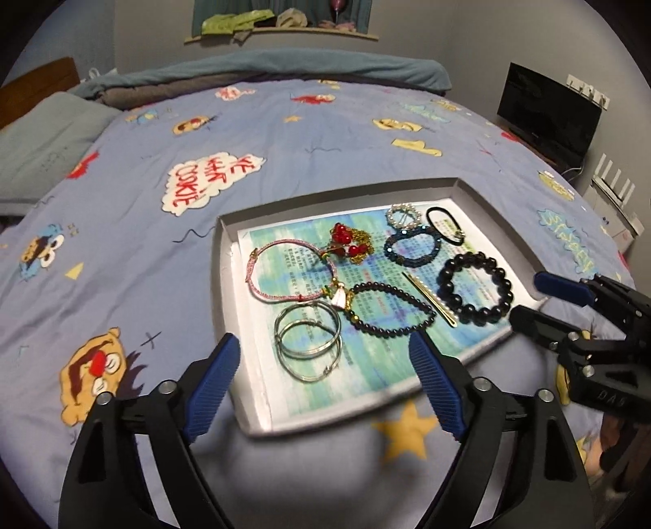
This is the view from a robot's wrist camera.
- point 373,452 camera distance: 13.0 centimetres.
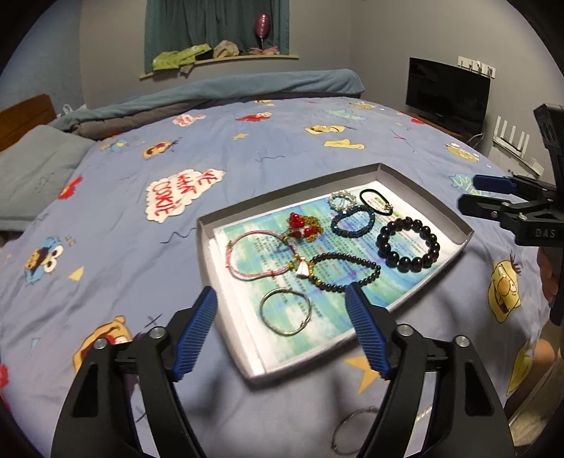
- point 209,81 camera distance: 87.2 centimetres.
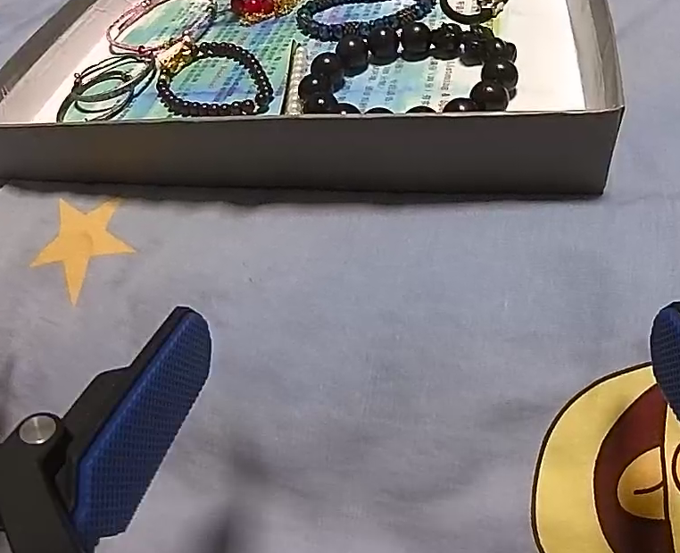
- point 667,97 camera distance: 18.0 centimetres.
